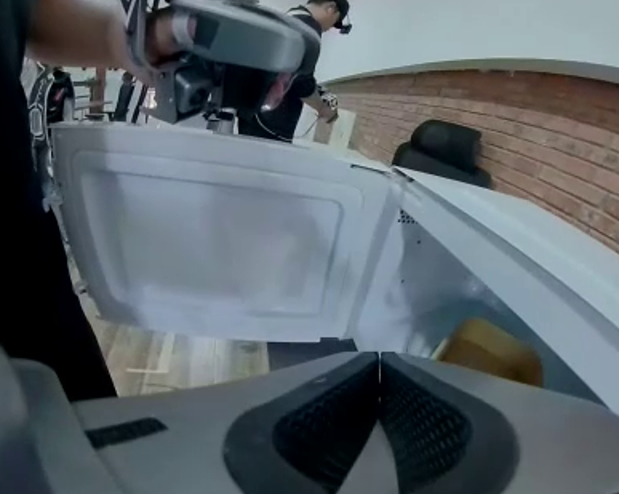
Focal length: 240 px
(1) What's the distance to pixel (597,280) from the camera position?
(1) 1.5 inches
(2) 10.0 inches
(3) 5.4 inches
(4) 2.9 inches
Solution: 4
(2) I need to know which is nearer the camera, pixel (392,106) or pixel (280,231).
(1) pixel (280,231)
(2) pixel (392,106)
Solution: 1
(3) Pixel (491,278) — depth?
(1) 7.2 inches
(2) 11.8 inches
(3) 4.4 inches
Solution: 3
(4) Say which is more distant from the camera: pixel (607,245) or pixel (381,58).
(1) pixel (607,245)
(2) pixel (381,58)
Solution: 2
